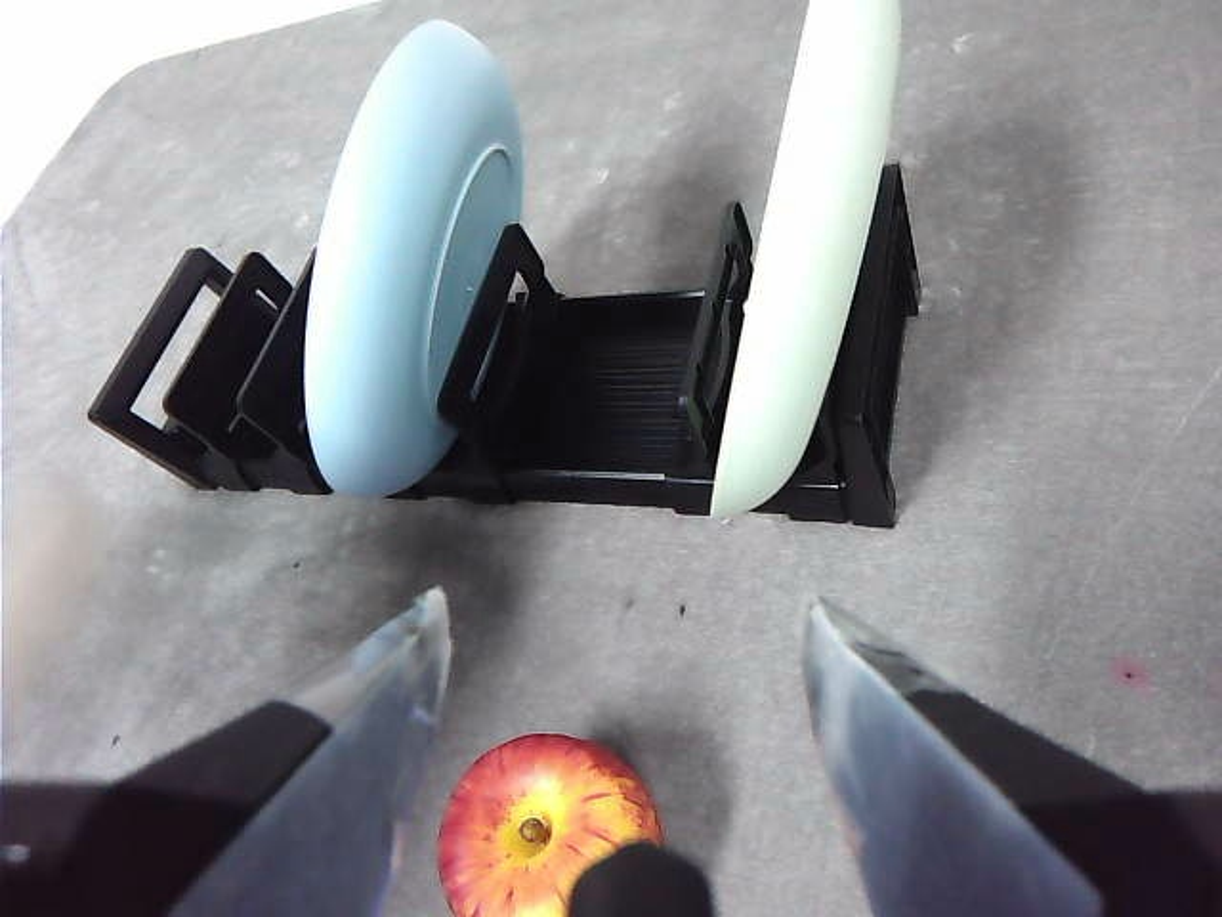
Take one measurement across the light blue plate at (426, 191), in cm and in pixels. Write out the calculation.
True size ≈ 18.1 cm
Edge pixels: (341, 491), (473, 38)
Apparent size = √((473 - 341)² + (491 - 38)²) = 472 px
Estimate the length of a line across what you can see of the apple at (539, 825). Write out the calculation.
True size ≈ 7.1 cm
Edge pixels: (442, 825), (659, 825)
Apparent size = 659 - 442 = 217 px
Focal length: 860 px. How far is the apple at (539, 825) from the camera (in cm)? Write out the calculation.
Depth = focal length · true size / apparent size = 860 · 7.1 / 217 = 28.1 cm
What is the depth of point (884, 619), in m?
0.325
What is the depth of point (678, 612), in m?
0.359
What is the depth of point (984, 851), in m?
0.082
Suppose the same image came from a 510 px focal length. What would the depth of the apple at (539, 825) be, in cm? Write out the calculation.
Depth = focal length · true size / apparent size = 510 · 7.1 / 217 = 16.7 cm
